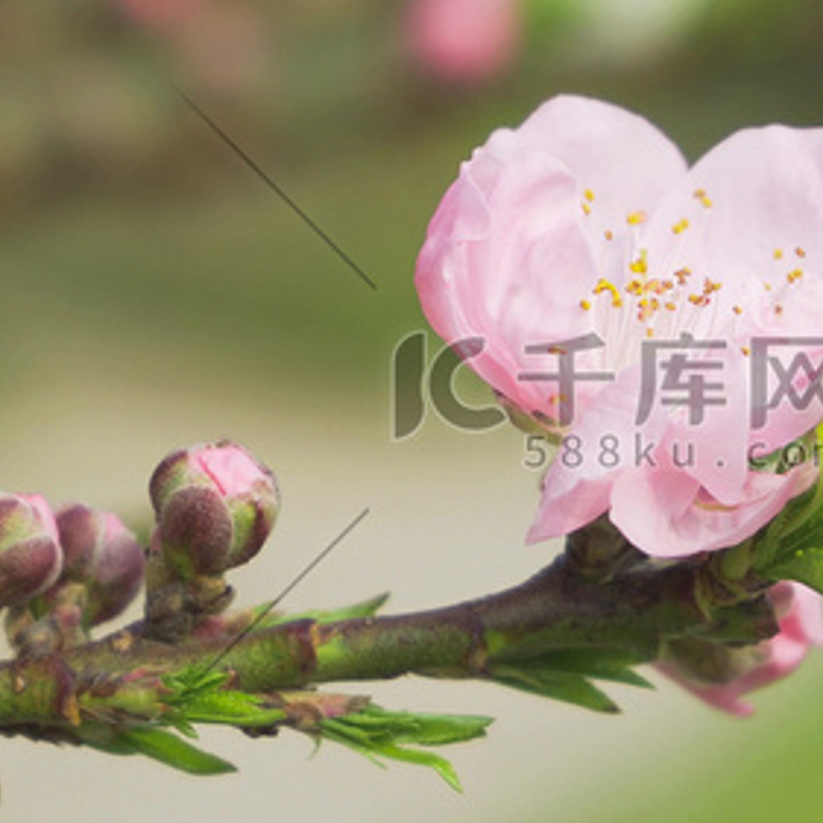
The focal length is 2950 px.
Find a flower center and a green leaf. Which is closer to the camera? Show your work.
Flower center: at (683, 282), depth ≈ 20.2 cm
Green leaf: at (402, 733), depth ≈ 17.5 cm
Compare the depths: 17.5 < 20.2
Closer to the camera: green leaf
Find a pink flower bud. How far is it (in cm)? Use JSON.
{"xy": [754, 660], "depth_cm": 18.3}
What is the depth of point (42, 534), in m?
0.183
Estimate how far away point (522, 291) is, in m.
0.182
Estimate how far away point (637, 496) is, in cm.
17.1
